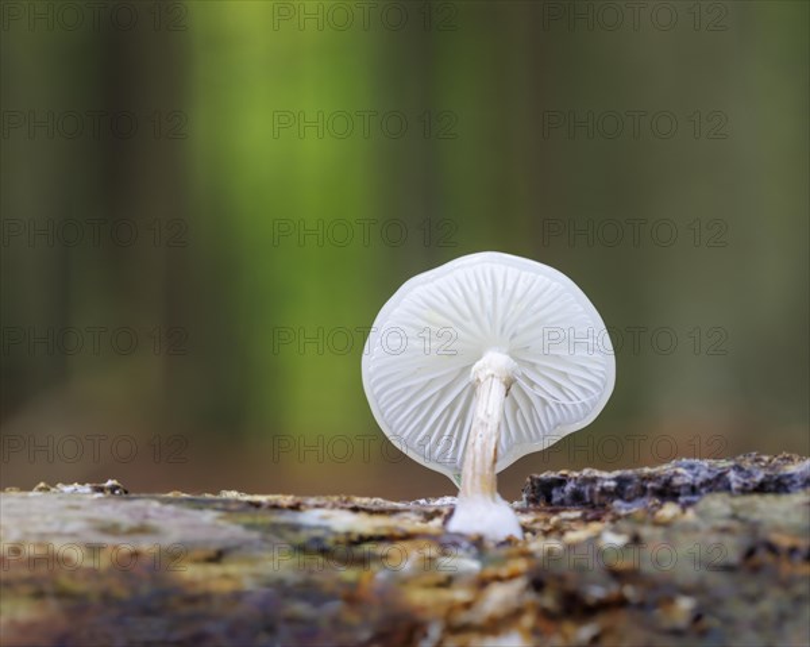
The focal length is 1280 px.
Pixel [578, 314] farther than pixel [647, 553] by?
4 cm

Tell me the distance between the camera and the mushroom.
20 cm

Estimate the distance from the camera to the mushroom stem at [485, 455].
18 cm

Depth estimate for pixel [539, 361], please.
21 cm

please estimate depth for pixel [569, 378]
21 cm

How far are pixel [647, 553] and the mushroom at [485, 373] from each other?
5 cm

